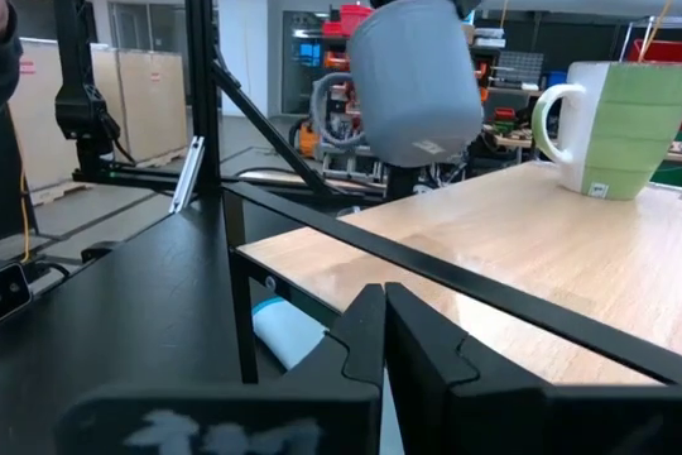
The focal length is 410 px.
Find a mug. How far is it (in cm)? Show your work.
Location: (627, 99)
Endpoints: (612, 199), (617, 62)
Apparent size = sqrt((617 - 612)^2 + (199 - 62)^2) = 137 px
Real size: about 10.5 cm
Distance = focal length * real size / apparent size = 410 * 10.5 / 137 = 31.4 cm
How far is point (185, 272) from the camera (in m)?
0.48
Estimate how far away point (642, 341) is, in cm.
9.2
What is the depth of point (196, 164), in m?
0.70
